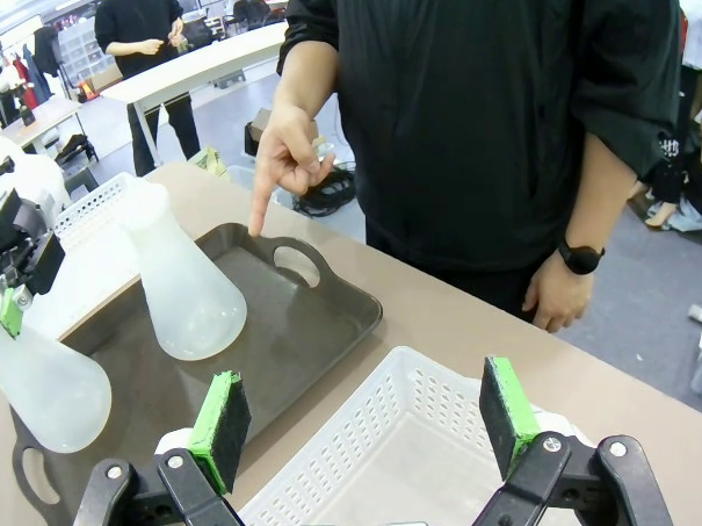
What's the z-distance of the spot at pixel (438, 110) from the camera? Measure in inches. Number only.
16.0
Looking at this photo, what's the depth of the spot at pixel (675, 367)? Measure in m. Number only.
1.193
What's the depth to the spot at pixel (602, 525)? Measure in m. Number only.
0.071
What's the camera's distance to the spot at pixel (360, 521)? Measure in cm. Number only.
27.6
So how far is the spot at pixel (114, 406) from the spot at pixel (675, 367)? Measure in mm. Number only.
1690
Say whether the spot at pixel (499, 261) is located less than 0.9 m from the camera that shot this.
yes
